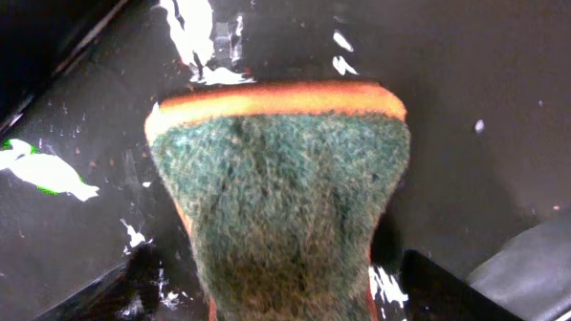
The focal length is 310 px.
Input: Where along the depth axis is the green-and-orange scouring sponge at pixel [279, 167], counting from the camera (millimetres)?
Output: Approximately 74 mm.
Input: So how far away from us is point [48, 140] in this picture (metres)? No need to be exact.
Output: Approximately 0.08 m.
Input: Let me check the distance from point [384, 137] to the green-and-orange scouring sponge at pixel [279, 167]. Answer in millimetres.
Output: Approximately 26 mm.
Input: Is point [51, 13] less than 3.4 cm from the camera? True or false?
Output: False.
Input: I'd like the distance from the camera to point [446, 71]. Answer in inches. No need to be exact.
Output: Approximately 3 in.
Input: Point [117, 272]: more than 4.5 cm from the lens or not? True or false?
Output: True.
